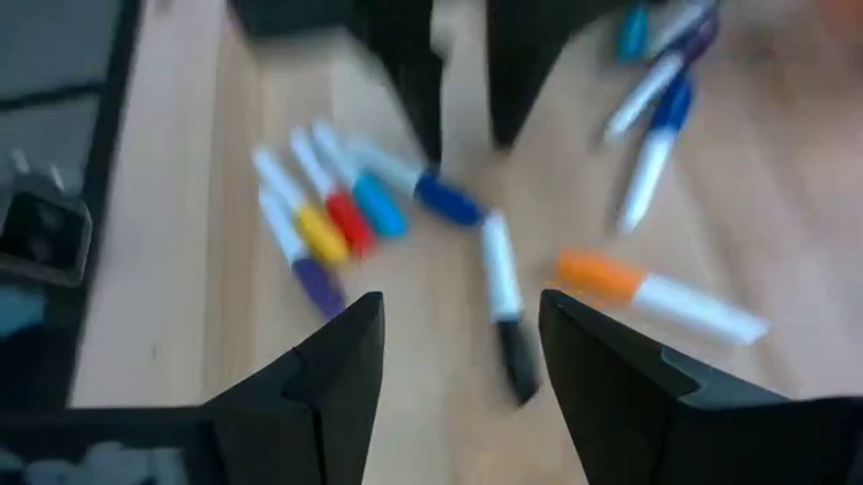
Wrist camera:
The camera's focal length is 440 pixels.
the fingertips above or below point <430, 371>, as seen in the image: above
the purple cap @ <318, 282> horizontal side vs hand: left
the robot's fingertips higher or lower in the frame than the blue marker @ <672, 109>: lower
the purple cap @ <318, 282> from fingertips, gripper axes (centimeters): 6.3 left, then 3.7 down, then 9.5 forward
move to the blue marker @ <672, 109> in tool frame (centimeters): 11.2 right, then 4.0 up, then 13.3 forward
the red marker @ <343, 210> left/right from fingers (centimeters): 5.4 left
